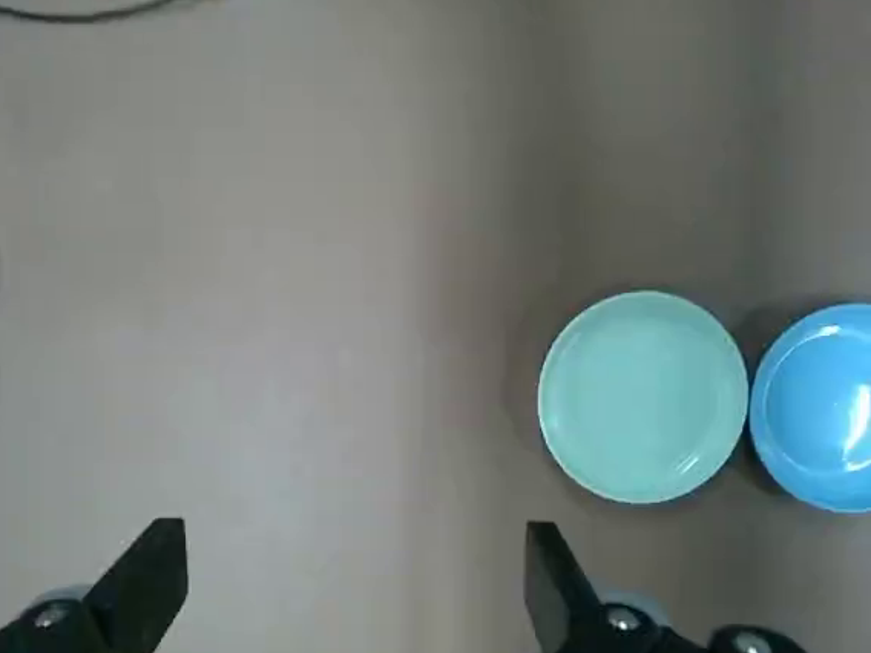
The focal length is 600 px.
Can I get the width of the green plate?
=> 20.1 centimetres, roughly.
Range to the green plate?
=> About 57.4 centimetres from the camera.
